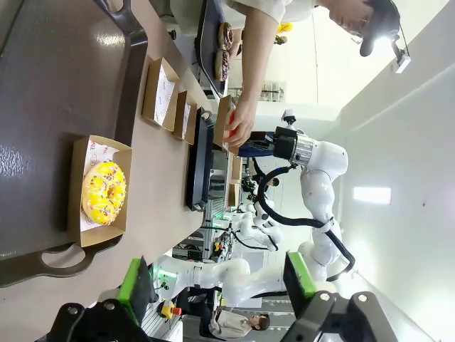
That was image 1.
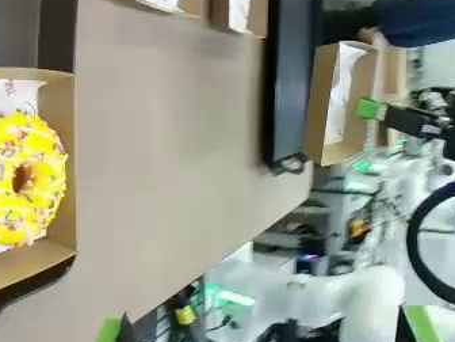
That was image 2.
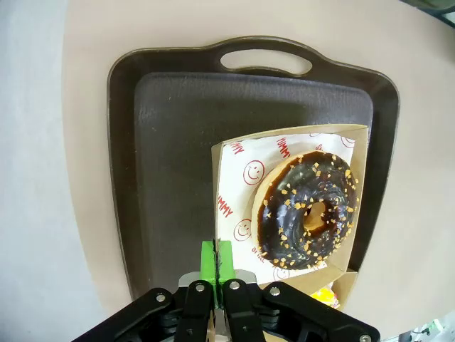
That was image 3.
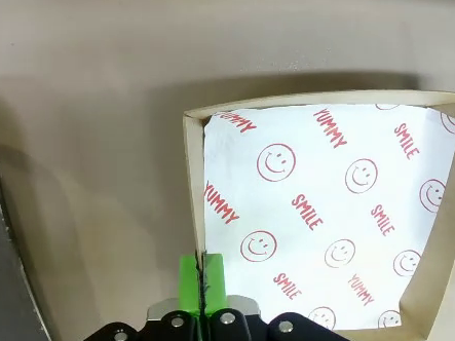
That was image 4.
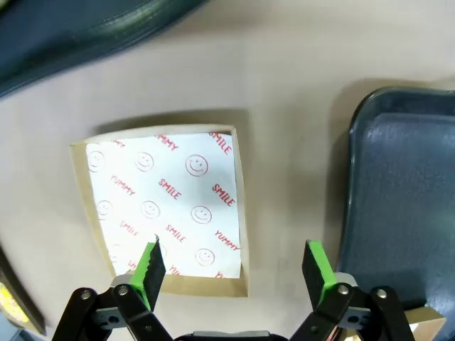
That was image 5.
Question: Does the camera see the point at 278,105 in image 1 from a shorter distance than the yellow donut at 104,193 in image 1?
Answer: no

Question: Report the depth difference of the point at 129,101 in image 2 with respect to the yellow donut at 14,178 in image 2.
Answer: 0.168 m

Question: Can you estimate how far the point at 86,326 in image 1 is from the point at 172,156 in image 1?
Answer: 0.701 m

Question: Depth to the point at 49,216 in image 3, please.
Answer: 1.194 m

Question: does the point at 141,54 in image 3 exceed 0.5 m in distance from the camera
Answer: no

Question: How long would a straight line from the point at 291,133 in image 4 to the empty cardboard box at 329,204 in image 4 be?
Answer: 0.042 m

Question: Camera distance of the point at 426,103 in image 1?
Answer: 1.896 m

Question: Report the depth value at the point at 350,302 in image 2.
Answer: 0.989 m

